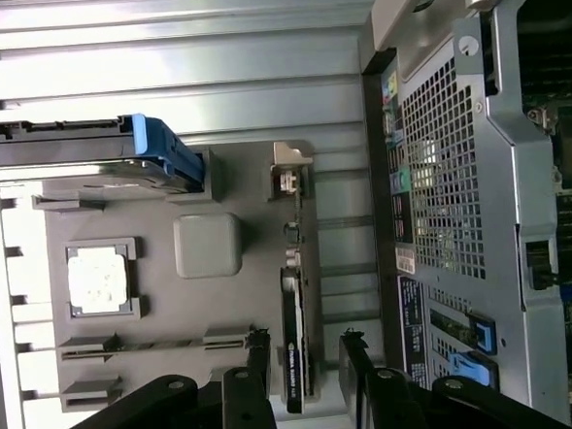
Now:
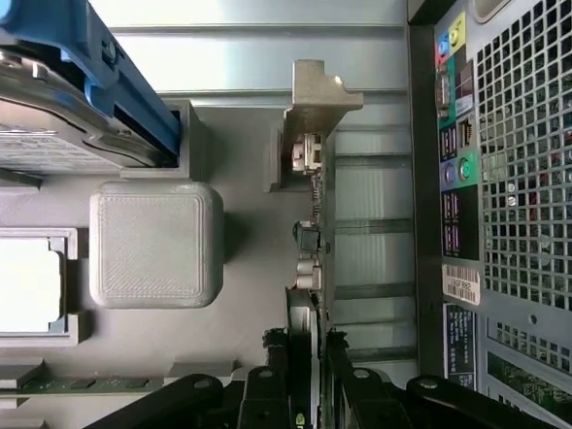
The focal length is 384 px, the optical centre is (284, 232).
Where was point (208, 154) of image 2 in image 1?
[222, 178]
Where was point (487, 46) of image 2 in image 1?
[409, 97]
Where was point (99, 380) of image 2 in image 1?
[156, 343]
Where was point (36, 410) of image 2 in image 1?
[113, 367]
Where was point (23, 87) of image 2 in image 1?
[134, 170]
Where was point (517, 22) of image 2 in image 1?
[423, 84]
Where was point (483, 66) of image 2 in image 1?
[407, 111]
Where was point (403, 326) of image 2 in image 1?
[371, 294]
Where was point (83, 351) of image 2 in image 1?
[143, 324]
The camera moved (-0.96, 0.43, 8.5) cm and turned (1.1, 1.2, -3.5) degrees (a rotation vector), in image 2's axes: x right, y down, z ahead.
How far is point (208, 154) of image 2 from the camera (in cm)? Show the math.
In image 1: (222, 178)
Lens distortion: small
Without the rotation = (222, 178) rotated by (-1.1, -1.2, 3.5) degrees = (217, 181)
Disparity in y = 181 - 154 = 27 px
Pixels from centre = 181 - 232 = -51 px
Depth = (focal length × move down - pixels from centre × move ahead) / disparity = (384 × 0.43 - (-51) × 8.5) / 27 = (165.12 - (-433.5)) / 27 = 598.62 / 27 = 22.2 cm
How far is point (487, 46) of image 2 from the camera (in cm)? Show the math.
In image 1: (409, 97)
Lens distortion: small
Without the rotation = (409, 97) rotated by (-1.1, -1.2, 3.5) degrees = (407, 114)
Disparity in x = 407 - 487 = -80 px
Pixels from centre = 407 - 284 = 123 px
Depth = (focal length × move right - pixels from centre × move ahead) / disparity = (384 × (-0.96) - 123 × 8.5) / (-80) = (-368.64 - 1045.5) / (-80) = -1414.14 / (-80) = 17.7 cm
